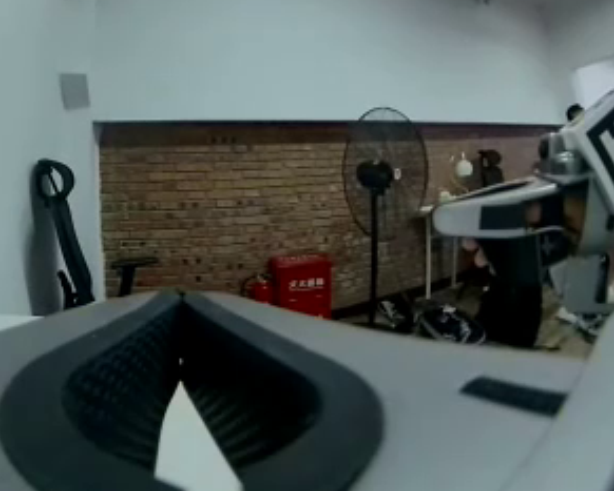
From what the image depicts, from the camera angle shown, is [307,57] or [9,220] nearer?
[9,220]

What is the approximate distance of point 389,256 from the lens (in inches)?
111.39

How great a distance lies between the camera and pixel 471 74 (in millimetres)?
2961

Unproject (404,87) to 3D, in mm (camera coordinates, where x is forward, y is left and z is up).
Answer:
(2497, -858, 1204)

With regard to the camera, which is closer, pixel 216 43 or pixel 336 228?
pixel 216 43

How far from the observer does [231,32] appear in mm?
1708

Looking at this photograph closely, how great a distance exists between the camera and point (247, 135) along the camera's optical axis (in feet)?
6.684

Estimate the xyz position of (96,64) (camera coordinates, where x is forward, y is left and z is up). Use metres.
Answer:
(1.327, 1.161, 0.998)

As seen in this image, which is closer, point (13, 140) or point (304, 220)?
point (13, 140)

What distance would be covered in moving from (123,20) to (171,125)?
2.485 feet

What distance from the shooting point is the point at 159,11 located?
4.734ft

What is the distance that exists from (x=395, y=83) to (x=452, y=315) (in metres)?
1.734

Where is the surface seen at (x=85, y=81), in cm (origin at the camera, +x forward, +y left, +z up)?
(118.8, 109.1, 79.5)

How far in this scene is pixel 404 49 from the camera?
2.460 metres

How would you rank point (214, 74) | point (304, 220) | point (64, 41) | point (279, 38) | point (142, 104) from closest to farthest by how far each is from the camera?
point (64, 41)
point (142, 104)
point (214, 74)
point (279, 38)
point (304, 220)

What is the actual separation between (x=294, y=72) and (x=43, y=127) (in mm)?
1634

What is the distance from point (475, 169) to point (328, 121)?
185.6 centimetres

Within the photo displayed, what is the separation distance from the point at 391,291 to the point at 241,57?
2210mm

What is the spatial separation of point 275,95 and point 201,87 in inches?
19.86

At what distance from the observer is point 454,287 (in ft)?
10.781

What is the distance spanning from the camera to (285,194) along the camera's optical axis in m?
2.254

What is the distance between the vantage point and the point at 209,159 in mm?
1938

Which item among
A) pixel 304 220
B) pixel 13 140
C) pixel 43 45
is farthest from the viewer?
pixel 304 220
